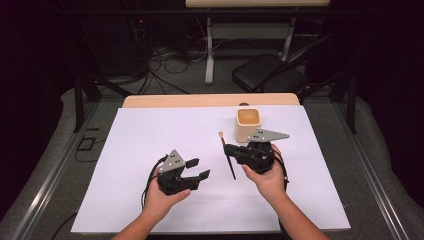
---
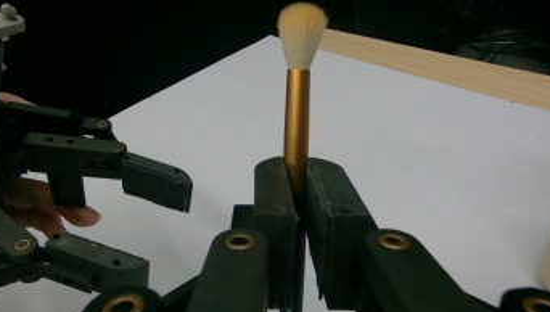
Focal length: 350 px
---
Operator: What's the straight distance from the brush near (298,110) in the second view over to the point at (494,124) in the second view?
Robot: 32.4 cm
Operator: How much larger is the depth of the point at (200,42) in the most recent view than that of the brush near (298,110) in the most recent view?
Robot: 121.0 cm
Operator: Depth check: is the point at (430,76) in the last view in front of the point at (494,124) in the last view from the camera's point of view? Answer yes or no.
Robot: no
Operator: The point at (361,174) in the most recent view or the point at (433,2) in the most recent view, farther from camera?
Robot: the point at (433,2) in the most recent view
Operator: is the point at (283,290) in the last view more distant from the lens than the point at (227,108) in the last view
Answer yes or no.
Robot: no
